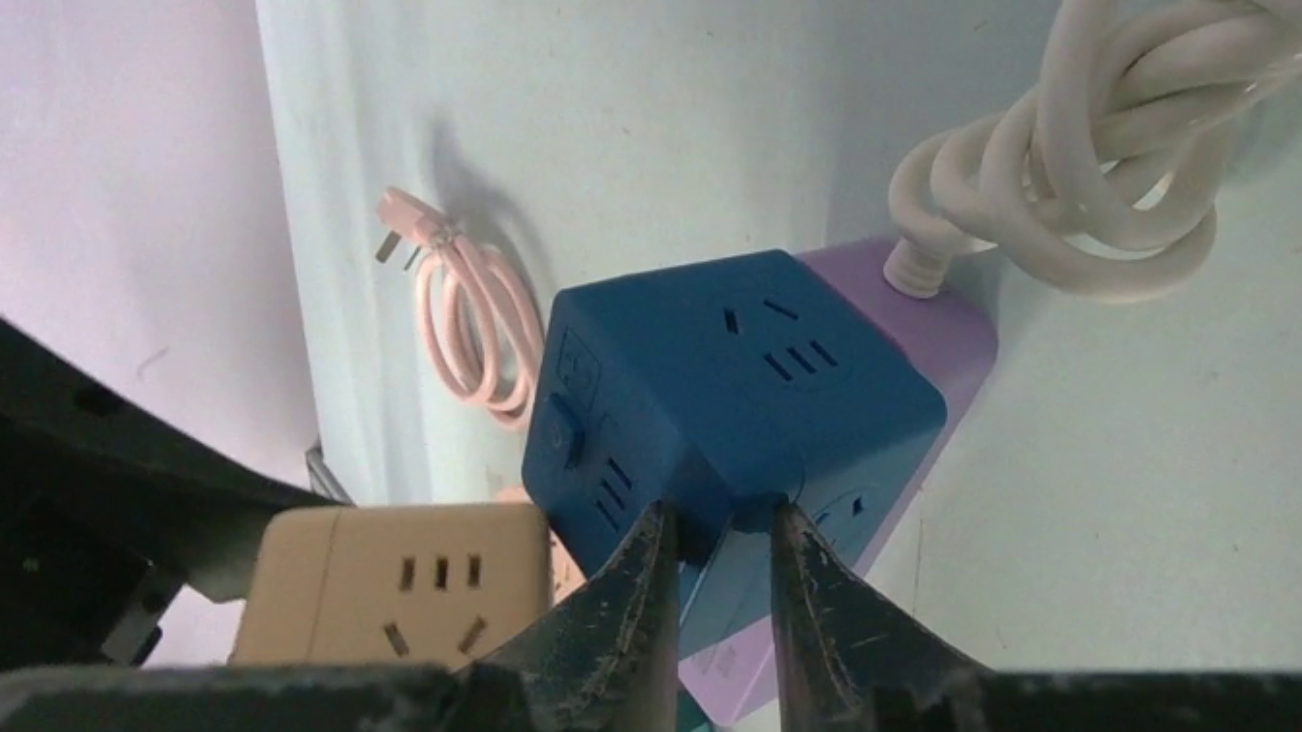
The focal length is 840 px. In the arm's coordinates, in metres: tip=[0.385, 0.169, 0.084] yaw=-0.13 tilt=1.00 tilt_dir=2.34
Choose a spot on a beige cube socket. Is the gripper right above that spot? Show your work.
Beige cube socket: pixel (386, 583)
Going straight down, the gripper lands at: (1001, 421)
Gap right in the picture ≈ -0.054 m
Gap up in the picture ≈ -0.019 m
Picture right, in the arm's axes = (cos(yaw), sin(yaw)) = (cos(-0.13), sin(-0.13)) = (0.992, -0.130)
Picture up, in the arm's axes = (-sin(yaw), cos(yaw)) = (0.130, 0.992)
Move = gap right × picture right + gap up × picture up = -0.054 × (0.992, -0.130) + (-0.019) × (0.130, 0.992) = (-0.056, -0.012) m
Target = tip + move = (0.385, 0.169) + (-0.056, -0.012) = (0.329, 0.157) m
Distance to move = √((-0.056)² + (-0.012)²) = 0.057 m
Lined up (within 0.02 m)? 0.057 ≥ 0.02, so no
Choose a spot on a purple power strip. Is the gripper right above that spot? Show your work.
Purple power strip: pixel (940, 330)
Going straight down, the gripper lands at: (1001, 421)
Gap right in the picture ≈ -0.007 m
Gap up in the picture ≈ 0.023 m
Picture right, in the arm's axes = (cos(yaw), sin(yaw)) = (cos(-0.13), sin(-0.13)) = (0.992, -0.130)
Picture up, in the arm's axes = (-sin(yaw), cos(yaw)) = (0.130, 0.992)
Move = gap right × picture right + gap up × picture up = -0.007 × (0.992, -0.130) + 0.023 × (0.130, 0.992) = (-0.004, 0.024) m
Target = tip + move = (0.385, 0.169) + (-0.004, 0.024) = (0.381, 0.193) m
Distance to move = √((-0.004)² + 0.024²) = 0.024 m
Lined up (within 0.02 m)? 0.024 ≥ 0.02, so no
